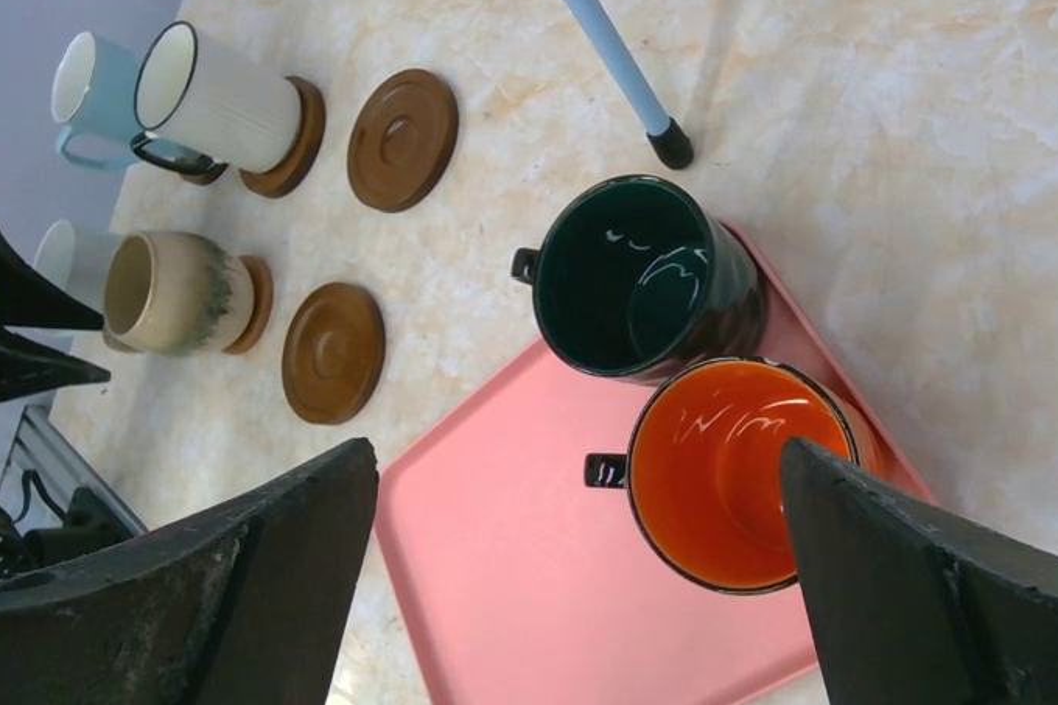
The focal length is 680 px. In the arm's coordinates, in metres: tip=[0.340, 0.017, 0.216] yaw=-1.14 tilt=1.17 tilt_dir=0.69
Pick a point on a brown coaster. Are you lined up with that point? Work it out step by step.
Brown coaster: pixel (403, 131)
Spot straight below the gripper: (804, 487)
Offset right in the image ≈ -0.276 m
Offset up in the image ≈ 0.268 m
Image right, in the arm's axes = (cos(yaw), sin(yaw)) = (cos(-1.14), sin(-1.14)) = (0.418, -0.909)
Image up, in the arm's axes = (-sin(yaw), cos(yaw)) = (0.909, 0.418)
Move = offset right × image right + offset up × image up = -0.276 × (0.418, -0.909) + 0.268 × (0.909, 0.418) = (0.128, 0.363) m
Goal = tip + move = (0.340, 0.017) + (0.128, 0.363) = (0.468, 0.380) m
Distance to move = √(0.128² + 0.363²) = 0.385 m
Lined up (within 0.02 m)? 0.385 ≥ 0.02, so no
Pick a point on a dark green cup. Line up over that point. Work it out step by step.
Dark green cup: pixel (641, 277)
Spot straight below the gripper: (804, 487)
Offset right in the image ≈ -0.073 m
Offset up in the image ≈ 0.111 m
Image right, in the arm's axes = (cos(yaw), sin(yaw)) = (cos(-1.14), sin(-1.14)) = (0.418, -0.909)
Image up, in the arm's axes = (-sin(yaw), cos(yaw)) = (0.909, 0.418)
Move = offset right × image right + offset up × image up = -0.073 × (0.418, -0.909) + 0.111 × (0.909, 0.418) = (0.070, 0.113) m
Goal = tip + move = (0.340, 0.017) + (0.070, 0.113) = (0.410, 0.130) m
Distance to move = √(0.070² + 0.113²) = 0.133 m
Already lined up (within 0.02 m)? 0.133 ≥ 0.02, so no
